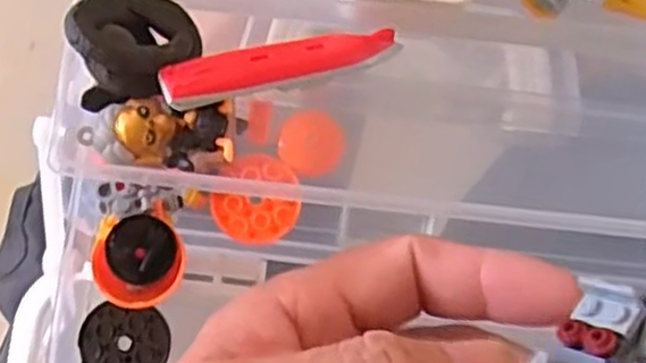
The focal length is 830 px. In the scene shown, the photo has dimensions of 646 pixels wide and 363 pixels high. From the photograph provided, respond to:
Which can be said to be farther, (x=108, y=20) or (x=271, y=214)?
(x=271, y=214)

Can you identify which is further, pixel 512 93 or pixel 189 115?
pixel 512 93

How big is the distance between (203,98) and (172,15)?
34 millimetres

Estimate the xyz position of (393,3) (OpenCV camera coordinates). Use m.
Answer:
(0.021, -0.054, 0.252)

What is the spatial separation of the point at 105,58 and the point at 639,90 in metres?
0.26

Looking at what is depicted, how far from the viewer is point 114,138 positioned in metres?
0.24

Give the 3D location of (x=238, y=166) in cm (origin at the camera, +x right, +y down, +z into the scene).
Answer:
(-3.0, -0.5, 28.9)

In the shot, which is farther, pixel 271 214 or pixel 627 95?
pixel 627 95

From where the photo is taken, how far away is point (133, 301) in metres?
0.27

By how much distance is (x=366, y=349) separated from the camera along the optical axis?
192mm

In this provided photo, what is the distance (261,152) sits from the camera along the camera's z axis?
0.964ft

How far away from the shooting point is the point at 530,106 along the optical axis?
365mm

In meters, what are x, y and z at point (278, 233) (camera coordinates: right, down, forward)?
(-0.016, 0.018, 0.289)

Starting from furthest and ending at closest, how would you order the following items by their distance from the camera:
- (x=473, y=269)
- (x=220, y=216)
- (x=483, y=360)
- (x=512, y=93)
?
(x=512, y=93) > (x=220, y=216) > (x=473, y=269) > (x=483, y=360)

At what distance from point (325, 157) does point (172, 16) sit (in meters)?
0.08

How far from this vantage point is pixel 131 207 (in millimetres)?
279

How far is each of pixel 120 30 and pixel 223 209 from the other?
0.247ft

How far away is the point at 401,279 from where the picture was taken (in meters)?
0.23

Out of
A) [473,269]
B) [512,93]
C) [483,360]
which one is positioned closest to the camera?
[483,360]

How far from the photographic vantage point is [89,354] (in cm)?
28.1

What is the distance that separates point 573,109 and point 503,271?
0.16 meters

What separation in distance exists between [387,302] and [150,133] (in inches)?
3.34
